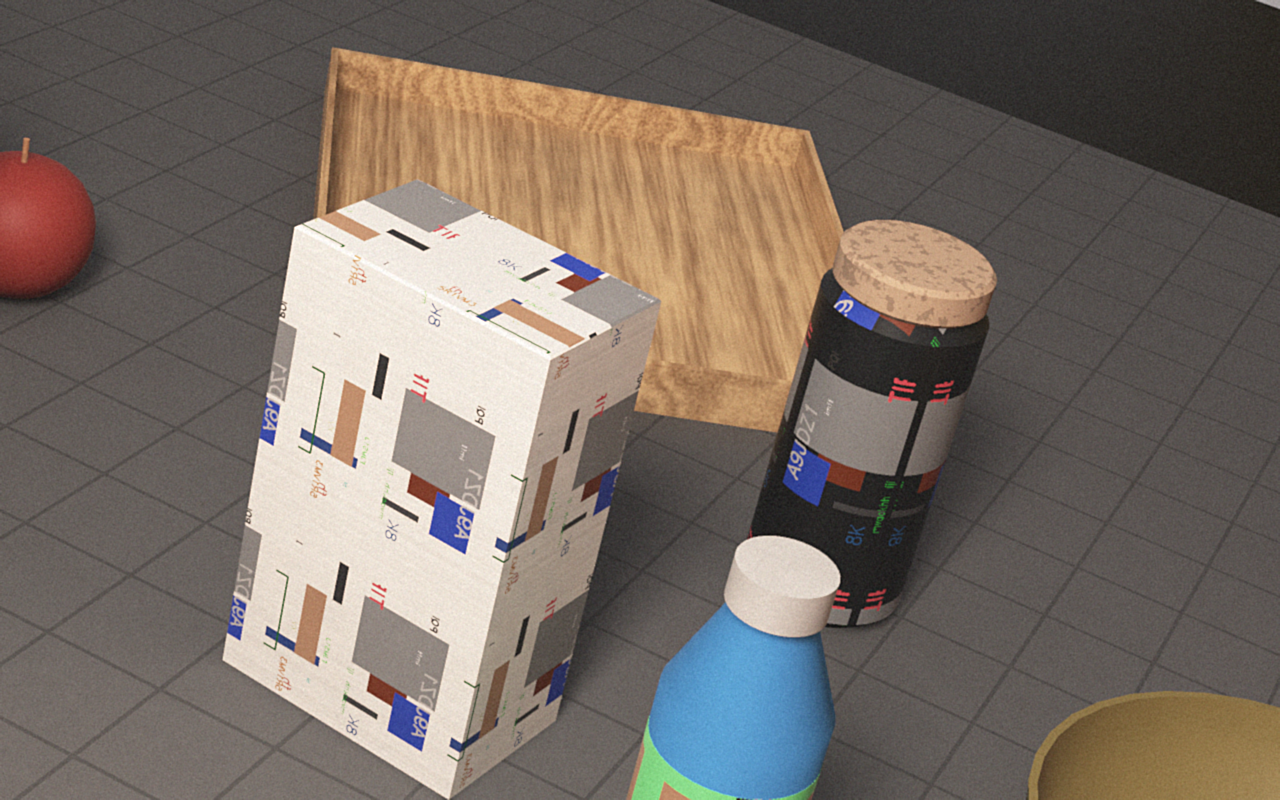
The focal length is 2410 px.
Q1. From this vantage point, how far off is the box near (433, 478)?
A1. approx. 74.6 cm

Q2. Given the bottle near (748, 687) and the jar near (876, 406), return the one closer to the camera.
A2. the bottle

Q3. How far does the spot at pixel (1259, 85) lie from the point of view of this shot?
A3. approx. 463.1 cm

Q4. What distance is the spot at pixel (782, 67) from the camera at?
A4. approx. 144.4 cm

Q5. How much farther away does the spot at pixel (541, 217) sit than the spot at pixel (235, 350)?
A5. approx. 17.1 cm

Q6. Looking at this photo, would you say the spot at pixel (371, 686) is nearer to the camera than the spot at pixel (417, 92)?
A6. yes

